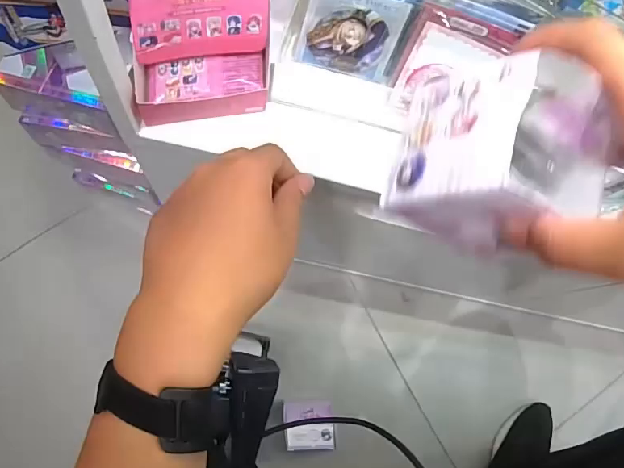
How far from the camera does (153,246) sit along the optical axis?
29.0 centimetres

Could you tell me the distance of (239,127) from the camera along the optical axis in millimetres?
432

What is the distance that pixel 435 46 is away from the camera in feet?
1.332

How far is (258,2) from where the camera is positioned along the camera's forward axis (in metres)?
0.354

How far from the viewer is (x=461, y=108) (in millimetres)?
219

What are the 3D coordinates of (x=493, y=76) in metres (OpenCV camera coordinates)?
(0.081, -0.076, 0.213)

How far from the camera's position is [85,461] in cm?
24.1

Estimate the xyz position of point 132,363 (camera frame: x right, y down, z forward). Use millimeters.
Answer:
(-100, 66, 251)

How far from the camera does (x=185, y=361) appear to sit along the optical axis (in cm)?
25.0

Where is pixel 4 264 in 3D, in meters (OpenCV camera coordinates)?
(-0.598, 0.039, 0.814)

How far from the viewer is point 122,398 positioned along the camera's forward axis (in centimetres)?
24.5

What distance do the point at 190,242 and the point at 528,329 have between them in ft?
2.670

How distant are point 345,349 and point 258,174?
606 mm

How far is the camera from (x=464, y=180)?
0.648 ft
